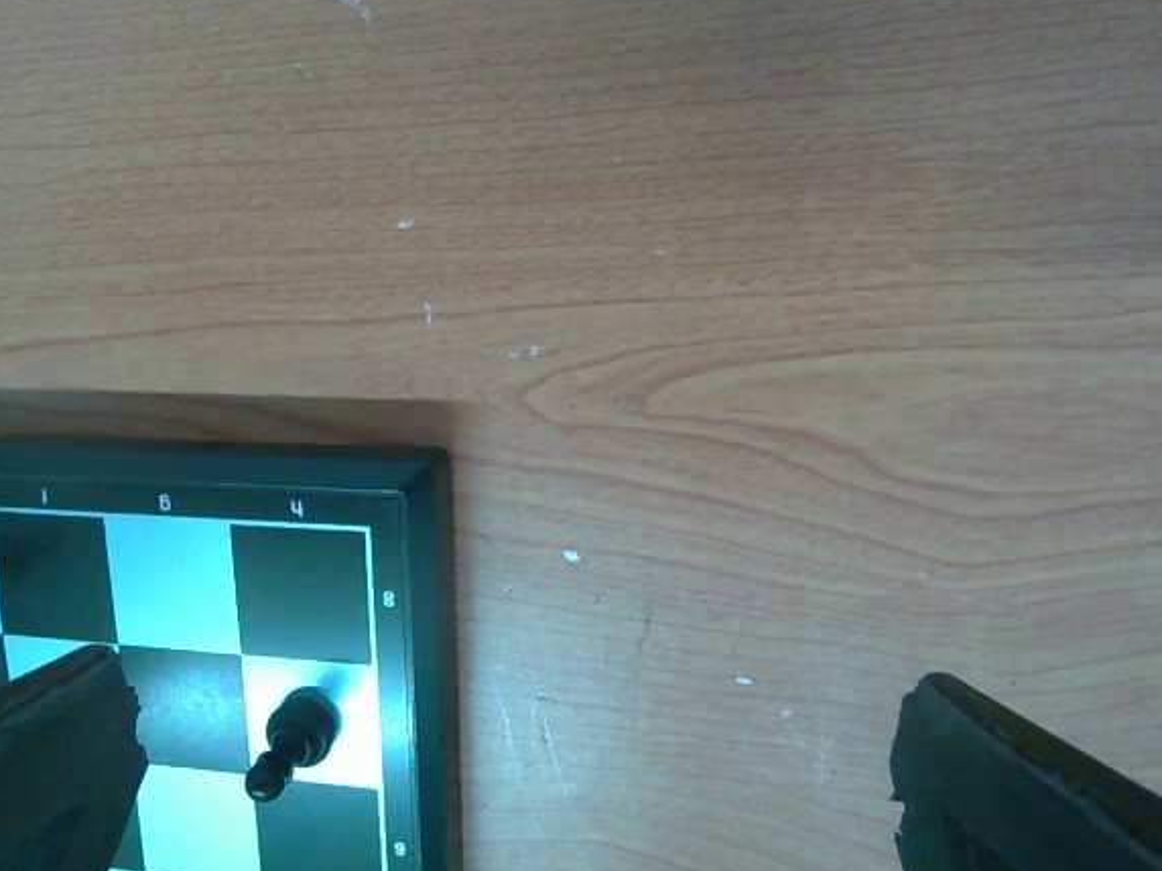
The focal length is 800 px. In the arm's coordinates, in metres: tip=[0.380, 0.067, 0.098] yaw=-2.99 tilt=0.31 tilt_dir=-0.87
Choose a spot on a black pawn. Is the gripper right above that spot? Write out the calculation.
Black pawn: pixel (301, 725)
Going straight down, the gripper lands at: (587, 507)
Error right in the image ≈ -0.061 m
Error up in the image ≈ -0.048 m
Image right, in the arm's axes = (cos(yaw), sin(yaw)) = (cos(-2.99), sin(-2.99)) = (-0.989, -0.151)
Image up, in the arm's axes = (-sin(yaw), cos(yaw)) = (0.151, -0.989)
Move = error right × image right + error up × image up = -0.061 × (-0.989, -0.151) + (-0.048) × (0.151, -0.989) = (0.053, 0.057) m
New position = tip + move = (0.380, 0.067) + (0.053, 0.057) = (0.433, 0.124) m
Length of the move = √(0.053² + 0.057²) = 0.078 m
Lined up (within 0.02 m)? 0.078 ≥ 0.02, so no
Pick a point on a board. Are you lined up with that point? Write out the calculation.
Board: pixel (248, 577)
Going straight down, the gripper lands at: (587, 507)
Error right in the image ≈ -0.073 m
Error up in the image ≈ -0.016 m
Image right, in the arm's axes = (cos(yaw), sin(yaw)) = (cos(-2.99), sin(-2.99)) = (-0.989, -0.151)
Image up, in the arm's axes = (-sin(yaw), cos(yaw)) = (0.151, -0.989)
Move = error right × image right + error up × image up = -0.073 × (-0.989, -0.151) + (-0.016) × (0.151, -0.989) = (0.070, 0.027) m
New position = tip + move = (0.380, 0.067) + (0.070, 0.027) = (0.450, 0.094) m
Length of the move = √(0.070² + 0.027²) = 0.075 m
Lined up (within 0.02 m)? 0.075 ≥ 0.02, so no
